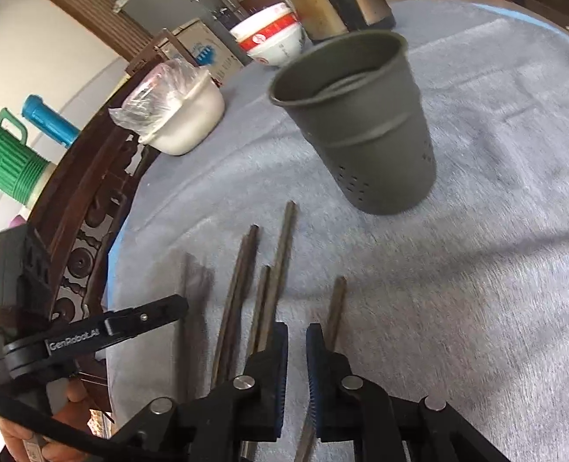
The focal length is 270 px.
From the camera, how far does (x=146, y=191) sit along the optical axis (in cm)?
48.9

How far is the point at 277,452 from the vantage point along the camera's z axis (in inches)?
5.08

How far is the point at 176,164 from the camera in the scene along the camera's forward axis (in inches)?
18.21

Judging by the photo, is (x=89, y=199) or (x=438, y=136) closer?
(x=438, y=136)

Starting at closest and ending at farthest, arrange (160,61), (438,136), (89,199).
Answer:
(438,136), (89,199), (160,61)

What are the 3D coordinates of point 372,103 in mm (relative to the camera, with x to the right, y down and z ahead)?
(38, -58, 106)

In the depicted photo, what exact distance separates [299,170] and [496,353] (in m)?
0.215

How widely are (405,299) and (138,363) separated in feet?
0.939

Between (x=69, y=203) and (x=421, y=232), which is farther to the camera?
(x=69, y=203)

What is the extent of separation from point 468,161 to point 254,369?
0.618 feet

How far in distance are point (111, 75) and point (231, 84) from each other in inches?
76.16

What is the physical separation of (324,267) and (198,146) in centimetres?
36.1

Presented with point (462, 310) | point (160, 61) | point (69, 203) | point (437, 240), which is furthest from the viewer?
point (160, 61)

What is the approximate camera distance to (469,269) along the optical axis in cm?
12.5

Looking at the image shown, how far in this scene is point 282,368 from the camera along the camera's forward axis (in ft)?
0.289

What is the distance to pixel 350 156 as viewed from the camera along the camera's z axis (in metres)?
0.136

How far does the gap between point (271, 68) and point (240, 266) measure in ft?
1.417

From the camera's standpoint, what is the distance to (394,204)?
0.533 feet

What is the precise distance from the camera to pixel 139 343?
0.265 m

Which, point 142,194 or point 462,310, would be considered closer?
point 462,310

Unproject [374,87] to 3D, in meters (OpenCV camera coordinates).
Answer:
(0.037, -0.063, 0.100)

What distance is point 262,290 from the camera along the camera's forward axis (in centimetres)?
19.7

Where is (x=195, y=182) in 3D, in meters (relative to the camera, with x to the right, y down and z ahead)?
(-0.127, -0.072, 0.369)
